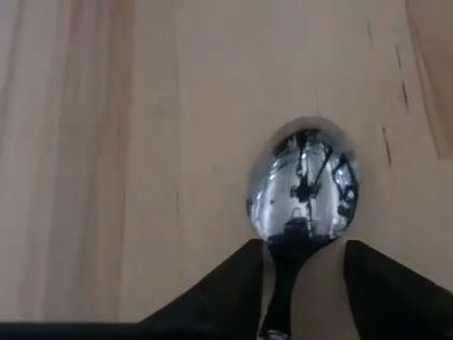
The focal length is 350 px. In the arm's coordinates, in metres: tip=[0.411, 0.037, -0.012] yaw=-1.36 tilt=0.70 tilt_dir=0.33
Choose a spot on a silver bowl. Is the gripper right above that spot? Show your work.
Silver bowl: pixel (303, 196)
Going straight down, the gripper lands at: (310, 259)
Gap right in the image ≈ -0.001 m
Gap up in the image ≈ 0.014 m
Image right, in the arm's axes = (cos(yaw), sin(yaw)) = (cos(-1.36), sin(-1.36)) = (0.209, -0.978)
Image up, in the arm's axes = (-sin(yaw), cos(yaw)) = (0.978, 0.209)
Move = gap right · image right + gap up · image up = -0.001 · (0.209, -0.978) + 0.014 · (0.978, 0.209) = (0.013, 0.004) m
Target = tip + move = (0.411, 0.037) + (0.013, 0.004) = (0.424, 0.041) m
Distance to move = √(0.013² + 0.004²) = 0.014 m
Lined up (within 0.02 m)? 0.014 < 0.02, so yes
